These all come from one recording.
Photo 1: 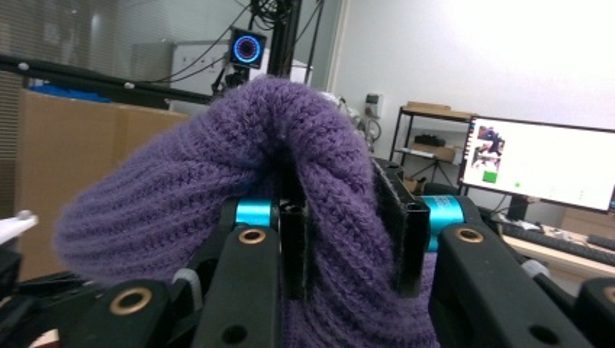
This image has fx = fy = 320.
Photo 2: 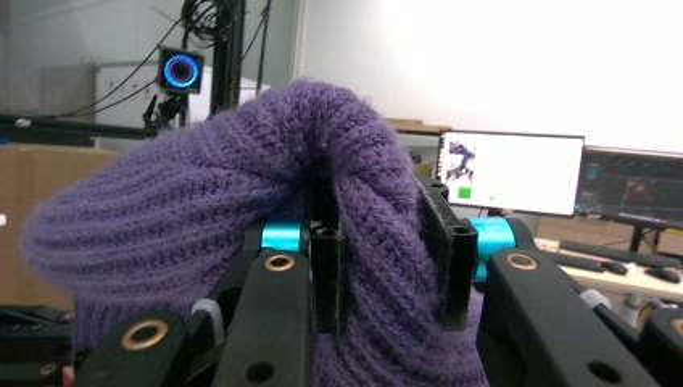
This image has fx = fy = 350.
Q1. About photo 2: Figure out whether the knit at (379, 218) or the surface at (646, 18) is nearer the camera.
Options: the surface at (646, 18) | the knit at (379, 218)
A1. the knit at (379, 218)

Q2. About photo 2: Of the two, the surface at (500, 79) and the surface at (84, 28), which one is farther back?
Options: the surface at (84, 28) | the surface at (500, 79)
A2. the surface at (500, 79)

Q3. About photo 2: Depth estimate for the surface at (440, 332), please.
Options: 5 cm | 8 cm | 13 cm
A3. 8 cm

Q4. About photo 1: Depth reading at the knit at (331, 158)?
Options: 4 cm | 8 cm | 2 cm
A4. 8 cm

